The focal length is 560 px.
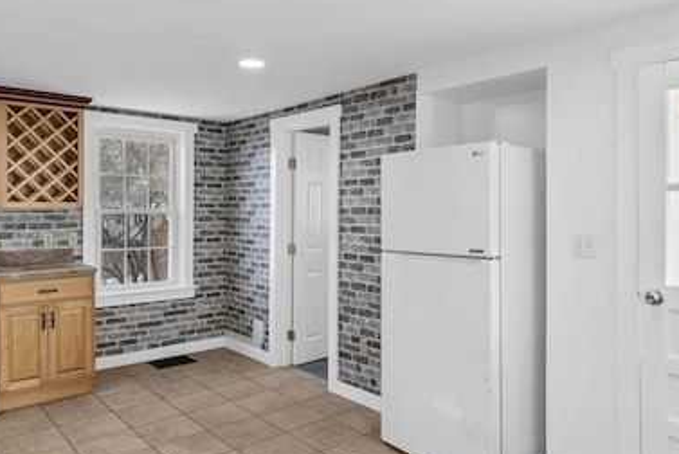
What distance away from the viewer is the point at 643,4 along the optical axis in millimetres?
2286

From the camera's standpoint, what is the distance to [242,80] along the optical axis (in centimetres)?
370

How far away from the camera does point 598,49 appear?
2.58 meters

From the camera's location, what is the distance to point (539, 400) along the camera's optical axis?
3.00 m

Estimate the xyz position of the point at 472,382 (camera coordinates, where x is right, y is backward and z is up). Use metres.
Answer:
(0.66, -2.80, -0.76)

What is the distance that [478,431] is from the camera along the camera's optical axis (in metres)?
2.78

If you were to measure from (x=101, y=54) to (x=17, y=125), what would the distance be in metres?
1.46

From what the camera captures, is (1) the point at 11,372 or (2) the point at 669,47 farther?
(1) the point at 11,372

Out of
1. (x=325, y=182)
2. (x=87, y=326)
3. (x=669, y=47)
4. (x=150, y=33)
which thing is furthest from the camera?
(x=325, y=182)

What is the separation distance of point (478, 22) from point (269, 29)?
0.99 metres

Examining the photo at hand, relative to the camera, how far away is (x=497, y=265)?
8.98 feet

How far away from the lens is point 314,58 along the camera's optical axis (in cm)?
317

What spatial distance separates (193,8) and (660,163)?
2117mm

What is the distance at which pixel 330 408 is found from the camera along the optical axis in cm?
392

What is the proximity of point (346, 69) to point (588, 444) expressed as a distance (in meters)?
2.41

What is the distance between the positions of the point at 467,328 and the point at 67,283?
2848 millimetres

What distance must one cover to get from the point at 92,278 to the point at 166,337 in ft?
3.97

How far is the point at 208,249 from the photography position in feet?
17.8

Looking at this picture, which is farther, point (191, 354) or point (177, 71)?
point (191, 354)

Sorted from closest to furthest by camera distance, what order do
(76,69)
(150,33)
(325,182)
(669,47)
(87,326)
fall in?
(669,47)
(150,33)
(76,69)
(87,326)
(325,182)

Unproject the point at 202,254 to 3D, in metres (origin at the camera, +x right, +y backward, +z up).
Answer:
(-1.29, -5.37, -0.26)

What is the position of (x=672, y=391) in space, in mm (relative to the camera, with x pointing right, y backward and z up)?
(1423, -2402, -700)
